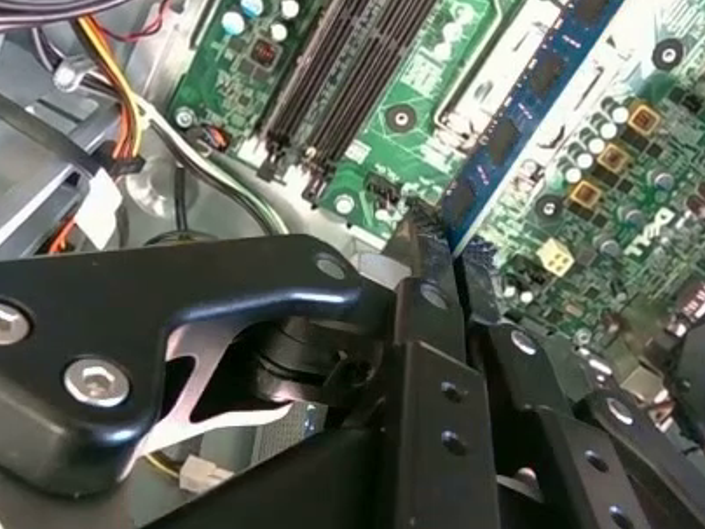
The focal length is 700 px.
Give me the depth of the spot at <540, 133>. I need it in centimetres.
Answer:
15.0 cm.
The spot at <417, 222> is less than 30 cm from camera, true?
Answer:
Yes.
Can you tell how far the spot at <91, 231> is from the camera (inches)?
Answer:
8.2 in.
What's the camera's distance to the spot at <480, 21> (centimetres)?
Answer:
25.9 cm.
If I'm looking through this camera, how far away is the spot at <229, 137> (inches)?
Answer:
11.1 in.
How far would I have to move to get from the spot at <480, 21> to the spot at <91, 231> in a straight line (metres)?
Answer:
0.157 m.
